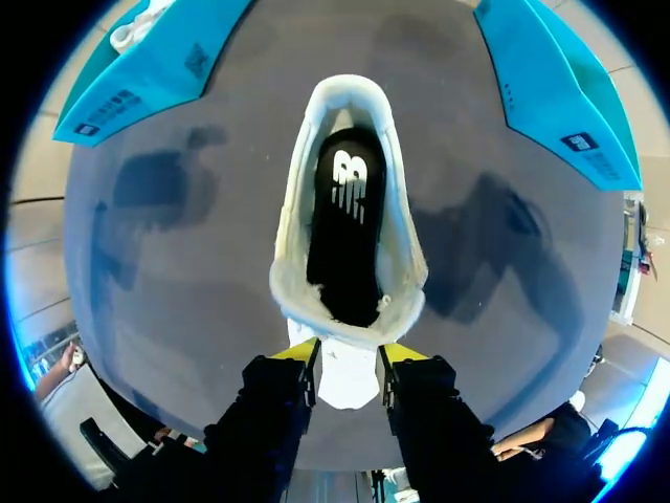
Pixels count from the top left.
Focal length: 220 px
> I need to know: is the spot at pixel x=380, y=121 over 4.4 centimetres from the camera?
Yes.
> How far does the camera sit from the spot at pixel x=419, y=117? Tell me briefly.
I'd estimate 20.1 centimetres.
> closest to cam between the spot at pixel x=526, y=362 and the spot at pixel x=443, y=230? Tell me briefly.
The spot at pixel x=443, y=230 is the nearer one.
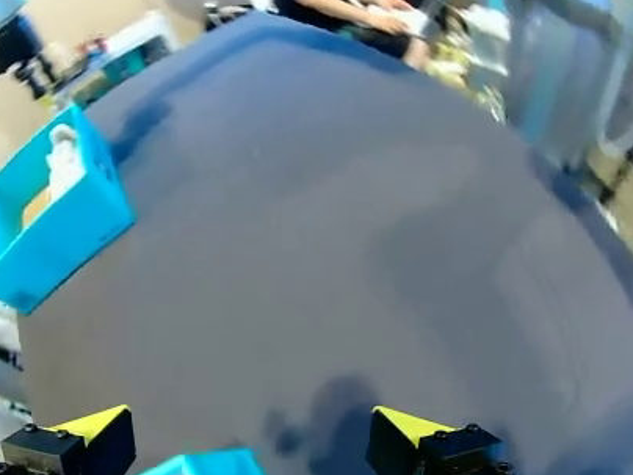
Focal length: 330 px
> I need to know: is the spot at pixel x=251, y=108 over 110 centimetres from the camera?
No.
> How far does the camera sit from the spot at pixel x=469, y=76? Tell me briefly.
I'd estimate 168.2 centimetres.
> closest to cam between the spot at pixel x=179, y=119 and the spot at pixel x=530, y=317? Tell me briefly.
The spot at pixel x=530, y=317 is the nearer one.
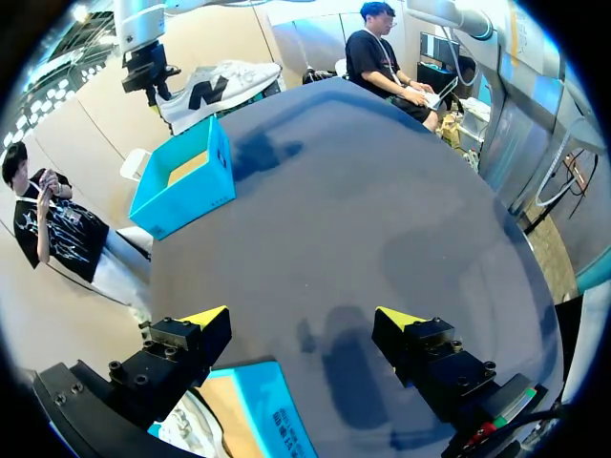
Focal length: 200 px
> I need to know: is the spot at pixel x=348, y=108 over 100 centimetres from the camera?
No.
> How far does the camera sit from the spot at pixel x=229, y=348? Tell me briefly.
I'd estimate 32.8 centimetres.
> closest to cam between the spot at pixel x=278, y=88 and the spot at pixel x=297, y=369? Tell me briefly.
The spot at pixel x=297, y=369 is the nearer one.
